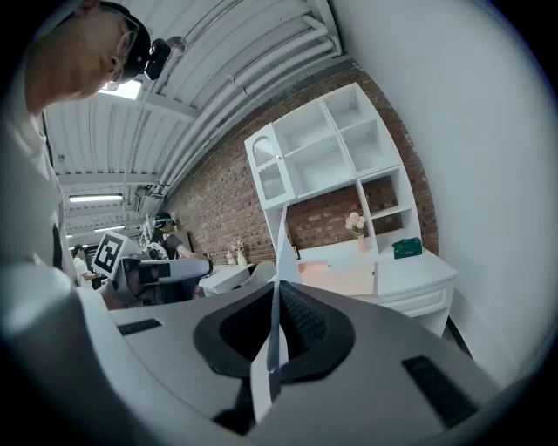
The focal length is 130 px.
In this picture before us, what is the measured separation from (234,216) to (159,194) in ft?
8.387

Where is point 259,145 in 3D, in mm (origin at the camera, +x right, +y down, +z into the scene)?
(-168, -617, 1005)

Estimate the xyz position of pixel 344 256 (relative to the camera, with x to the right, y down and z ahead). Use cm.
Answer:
(49.0, 27.5, 91.2)

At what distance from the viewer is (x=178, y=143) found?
1.716 meters

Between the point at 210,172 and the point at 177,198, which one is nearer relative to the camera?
the point at 210,172

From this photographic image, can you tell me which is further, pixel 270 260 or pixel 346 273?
pixel 270 260

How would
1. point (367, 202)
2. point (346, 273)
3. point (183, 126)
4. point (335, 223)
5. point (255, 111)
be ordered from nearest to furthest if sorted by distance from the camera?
point (346, 273)
point (367, 202)
point (335, 223)
point (255, 111)
point (183, 126)

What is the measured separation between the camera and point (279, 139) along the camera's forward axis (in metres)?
0.948

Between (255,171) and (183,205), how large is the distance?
229.1 centimetres

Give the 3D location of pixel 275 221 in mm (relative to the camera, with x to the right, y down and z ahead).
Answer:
(-32, 15, 1149)

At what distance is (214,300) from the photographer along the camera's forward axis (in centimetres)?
6.6

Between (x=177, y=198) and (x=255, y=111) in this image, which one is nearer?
(x=255, y=111)

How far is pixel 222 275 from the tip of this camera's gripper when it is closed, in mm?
1493

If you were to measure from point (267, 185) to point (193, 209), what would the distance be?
1959 millimetres

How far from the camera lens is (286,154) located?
0.914 m

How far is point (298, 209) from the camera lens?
1.245 metres

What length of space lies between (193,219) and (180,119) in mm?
1723

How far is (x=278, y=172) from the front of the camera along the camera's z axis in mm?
946

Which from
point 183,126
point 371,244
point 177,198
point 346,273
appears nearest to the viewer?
point 346,273

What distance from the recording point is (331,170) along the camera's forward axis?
0.989 meters

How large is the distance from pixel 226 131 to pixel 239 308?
218.9 cm

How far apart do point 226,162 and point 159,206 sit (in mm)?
3236

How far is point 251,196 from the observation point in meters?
1.514

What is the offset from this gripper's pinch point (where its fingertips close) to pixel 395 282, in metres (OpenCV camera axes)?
(0.501, 0.215, 0.317)

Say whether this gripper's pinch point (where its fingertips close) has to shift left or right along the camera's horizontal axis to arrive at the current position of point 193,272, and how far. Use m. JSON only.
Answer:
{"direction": "left", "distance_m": 0.121}

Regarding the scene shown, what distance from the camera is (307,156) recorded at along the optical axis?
0.987 meters

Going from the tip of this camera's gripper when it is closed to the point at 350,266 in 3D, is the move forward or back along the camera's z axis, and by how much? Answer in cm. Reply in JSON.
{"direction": "forward", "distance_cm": 62.8}
